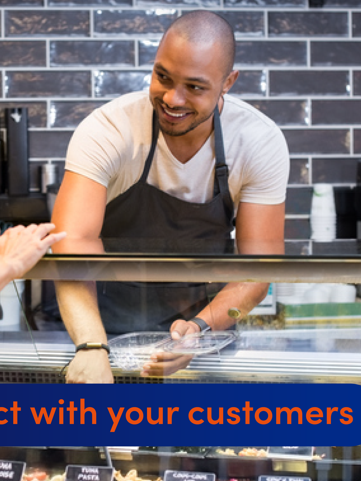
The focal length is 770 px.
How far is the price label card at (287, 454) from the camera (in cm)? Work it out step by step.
Opposite edges: (267, 452), (312, 453)
True size ≈ 8.3 cm
Size in the image = sqrt((312 - 267)^2 + (453 - 452)^2) = 45 px
Distance = focal length * true size / size in the image = 770 * 8.3 / 45 = 142.0 cm
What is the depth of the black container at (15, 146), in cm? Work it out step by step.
Opposite edges: (15, 108), (17, 196)
True size ≈ 39.3 cm
Size in the image = sqrt((17 - 15)^2 + (196 - 108)^2) = 88 px
Distance = focal length * true size / size in the image = 770 * 39.3 / 88 = 343.9 cm
